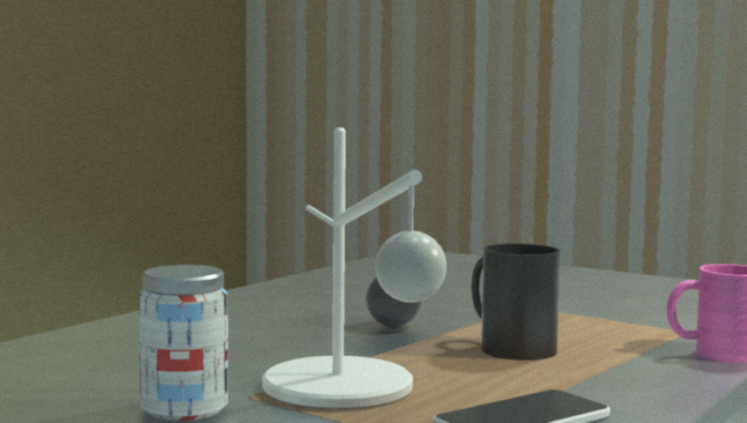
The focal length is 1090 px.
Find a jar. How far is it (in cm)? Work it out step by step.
Pixel: (183, 342)
Endpoints: (139, 343), (226, 342)
Size in pixels = √((226 - 139)² + (343 - 342)²) = 87 px
Actual size ≈ 7.5 cm
Distance from the camera = focal length · actual size / size in pixels = 1090 · 7.5 / 87 = 94.0 cm
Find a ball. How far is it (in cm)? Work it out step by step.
Pixel: (410, 266)
Endpoints: (375, 266), (446, 266)
Size in pixels = 446 - 375 = 71 px
Actual size ≈ 5.5 cm
Distance from the camera = focal length · actual size / size in pixels = 1090 · 5.5 / 71 = 84.4 cm
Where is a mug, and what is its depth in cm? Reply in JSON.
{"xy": [716, 313], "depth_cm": 116.0}
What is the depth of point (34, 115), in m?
4.242
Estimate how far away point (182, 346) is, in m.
0.928
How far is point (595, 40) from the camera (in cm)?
437.5
